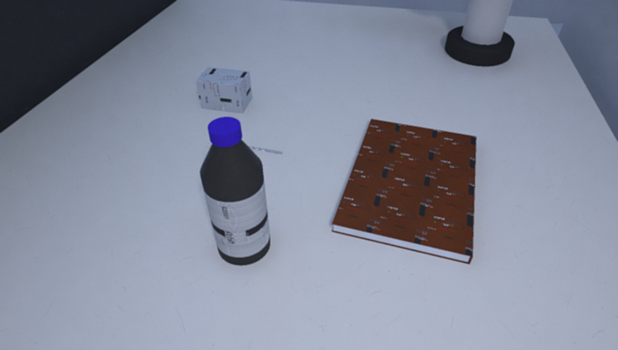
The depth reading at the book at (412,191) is 53.4 cm.
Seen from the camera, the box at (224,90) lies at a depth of 67.8 cm.
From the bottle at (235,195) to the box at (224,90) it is 33.1 cm.
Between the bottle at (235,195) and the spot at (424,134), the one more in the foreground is the bottle at (235,195).
